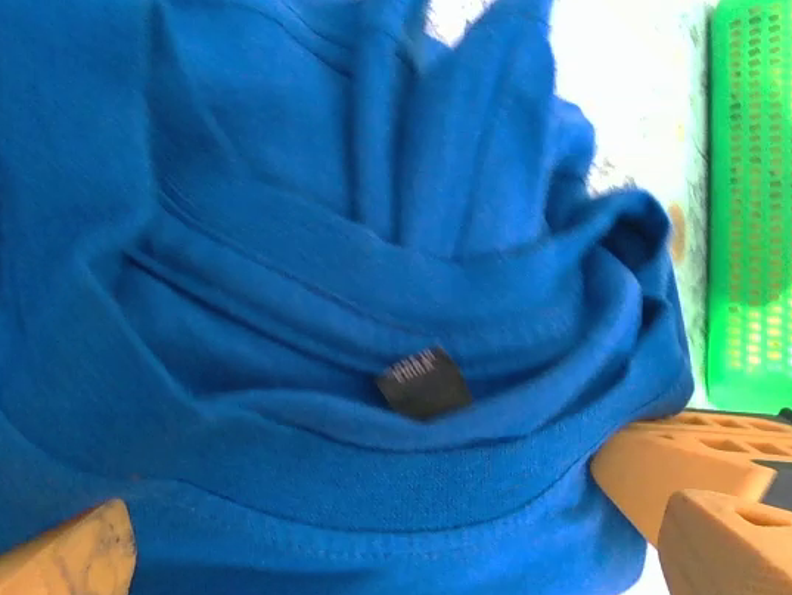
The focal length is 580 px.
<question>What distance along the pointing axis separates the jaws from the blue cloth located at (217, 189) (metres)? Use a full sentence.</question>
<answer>The approach-axis offset between the TCP and the blue cloth located at (217, 189) is 0.035 metres.</answer>
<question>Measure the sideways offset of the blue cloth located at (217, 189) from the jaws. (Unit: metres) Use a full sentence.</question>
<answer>Seen from the wrist camera, the blue cloth located at (217, 189) is offset from the fingertips by 0.032 metres left.</answer>
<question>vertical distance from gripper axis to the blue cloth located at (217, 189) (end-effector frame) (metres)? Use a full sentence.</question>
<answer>To line the gripper up with the blue cloth located at (217, 189) in its own frame, it must move 0.046 metres up.</answer>
